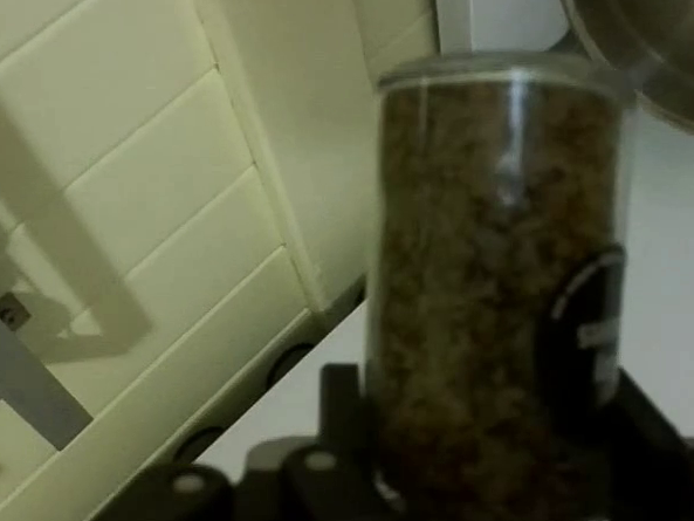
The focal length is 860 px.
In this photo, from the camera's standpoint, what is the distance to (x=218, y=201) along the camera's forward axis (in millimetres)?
575

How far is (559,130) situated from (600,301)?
2.8cm

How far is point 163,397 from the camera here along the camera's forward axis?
631 millimetres

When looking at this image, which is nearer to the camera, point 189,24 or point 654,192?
point 189,24

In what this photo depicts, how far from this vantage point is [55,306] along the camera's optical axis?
515 mm

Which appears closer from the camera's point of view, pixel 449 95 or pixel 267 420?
pixel 449 95

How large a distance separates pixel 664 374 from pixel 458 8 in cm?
28.2

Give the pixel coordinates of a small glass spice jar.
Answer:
(493, 288)

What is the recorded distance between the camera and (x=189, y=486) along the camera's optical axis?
0.11 metres

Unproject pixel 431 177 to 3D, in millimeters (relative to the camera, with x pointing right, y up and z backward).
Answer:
(14, 13, -142)

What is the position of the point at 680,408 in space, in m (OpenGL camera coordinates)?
(0.204, -0.091, -0.530)

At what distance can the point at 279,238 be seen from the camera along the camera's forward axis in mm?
639

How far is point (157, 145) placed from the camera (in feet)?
1.69

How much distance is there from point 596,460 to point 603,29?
44.0cm

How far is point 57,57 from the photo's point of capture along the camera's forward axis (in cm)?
44.1

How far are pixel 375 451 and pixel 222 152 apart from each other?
43.0cm

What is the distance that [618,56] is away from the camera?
1.750ft

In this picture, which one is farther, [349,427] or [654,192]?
[654,192]
